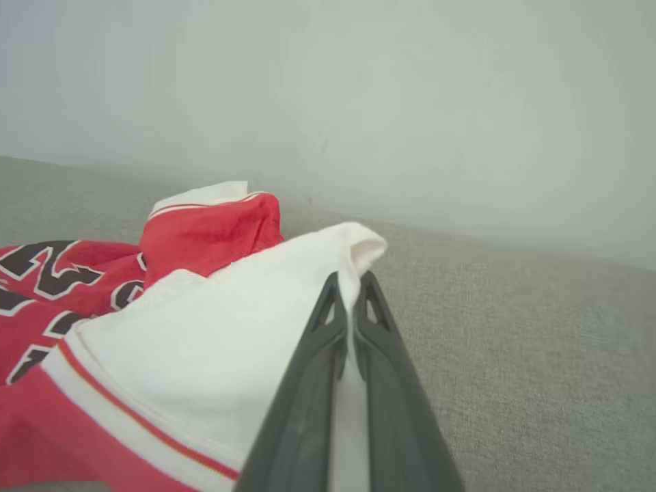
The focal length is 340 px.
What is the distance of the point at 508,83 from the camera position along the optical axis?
33.9 centimetres

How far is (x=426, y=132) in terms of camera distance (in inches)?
15.61

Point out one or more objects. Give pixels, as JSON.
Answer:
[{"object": "white sleeve", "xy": [232, 328]}]

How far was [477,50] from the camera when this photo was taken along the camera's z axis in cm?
32.9

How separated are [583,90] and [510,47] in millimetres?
91

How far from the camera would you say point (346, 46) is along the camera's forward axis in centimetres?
36.3

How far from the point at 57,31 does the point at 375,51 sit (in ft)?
1.363

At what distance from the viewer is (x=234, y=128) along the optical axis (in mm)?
465

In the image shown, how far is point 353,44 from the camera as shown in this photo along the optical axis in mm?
360

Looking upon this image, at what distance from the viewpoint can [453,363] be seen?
0.198m

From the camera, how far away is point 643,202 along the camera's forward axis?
0.370 meters

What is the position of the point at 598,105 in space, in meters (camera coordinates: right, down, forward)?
(0.289, -0.151, 0.324)

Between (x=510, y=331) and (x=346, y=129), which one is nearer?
(x=510, y=331)

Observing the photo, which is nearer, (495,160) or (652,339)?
(652,339)

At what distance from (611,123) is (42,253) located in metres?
0.528

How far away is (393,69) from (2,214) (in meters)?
0.399

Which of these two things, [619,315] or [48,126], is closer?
[619,315]

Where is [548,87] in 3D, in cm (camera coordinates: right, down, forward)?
(23.4, -16.9, 32.9)
